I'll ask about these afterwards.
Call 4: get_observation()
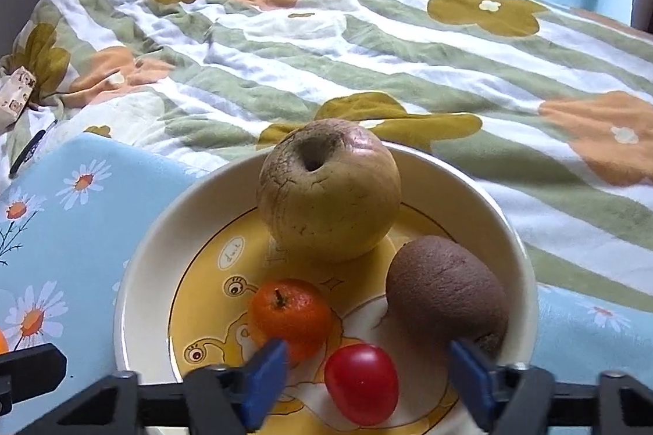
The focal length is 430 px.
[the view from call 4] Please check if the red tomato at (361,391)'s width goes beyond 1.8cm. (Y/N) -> Y
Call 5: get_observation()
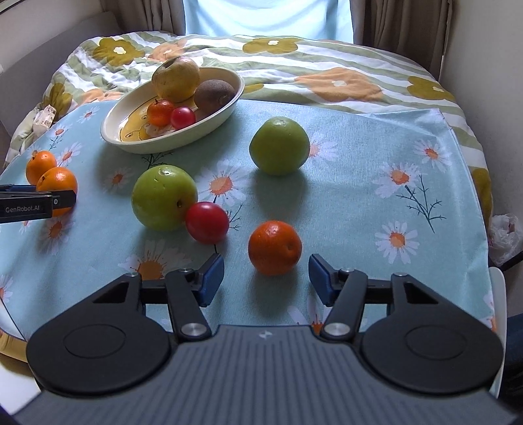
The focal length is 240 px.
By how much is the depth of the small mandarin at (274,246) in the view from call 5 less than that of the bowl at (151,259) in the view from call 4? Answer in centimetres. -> 6.0cm
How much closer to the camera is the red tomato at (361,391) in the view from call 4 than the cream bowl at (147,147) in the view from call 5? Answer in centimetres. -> 6.1cm
